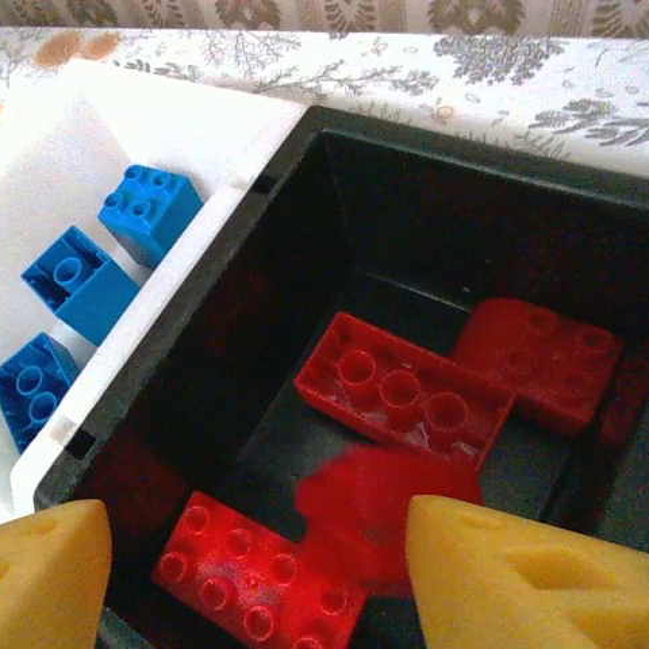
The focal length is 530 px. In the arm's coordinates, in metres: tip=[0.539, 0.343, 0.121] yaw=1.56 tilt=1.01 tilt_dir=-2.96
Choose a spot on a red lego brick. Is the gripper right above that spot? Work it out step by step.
Red lego brick: pixel (227, 567)
Spot straight below the gripper: (330, 569)
Error right in the picture ~ -0.032 m
Error up in the picture ~ 0.002 m
Picture right, in the arm's axes = (cos(yaw), sin(yaw)) = (cos(1.56), sin(1.56)) = (0.011, 1.000)
Picture up, in the arm's axes = (-sin(yaw), cos(yaw)) = (-1.000, 0.011)
Move = error right * picture right + error up * picture up = -0.032 * (0.011, 1.000) + 0.002 * (-1.000, 0.011) = (-0.002, -0.032) m
New position = tip + move = (0.539, 0.343) + (-0.002, -0.032) = (0.537, 0.311) m
Length of the move = sqrt((-0.002)**2 + (-0.032)**2) = 0.032 m
Lined up (within 0.02 m)? 0.032 >= 0.02, so no
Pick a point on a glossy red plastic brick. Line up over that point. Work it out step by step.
Glossy red plastic brick: pixel (555, 358)
Spot straight below the gripper: (330, 569)
Error right in the picture ~ 0.075 m
Error up in the picture ~ 0.056 m
Picture right, in the arm's axes = (cos(yaw), sin(yaw)) = (cos(1.56), sin(1.56)) = (0.011, 1.000)
Picture up, in the arm's axes = (-sin(yaw), cos(yaw)) = (-1.000, 0.011)
Move = error right * picture right + error up * picture up = 0.075 * (0.011, 1.000) + 0.056 * (-1.000, 0.011) = (-0.055, 0.076) m
New position = tip + move = (0.539, 0.343) + (-0.055, 0.076) = (0.484, 0.419) m
Length of the move = sqrt((-0.055)**2 + 0.076**2) = 0.094 m
Lined up before moving (within 0.02 m)? 0.094 >= 0.02, so no
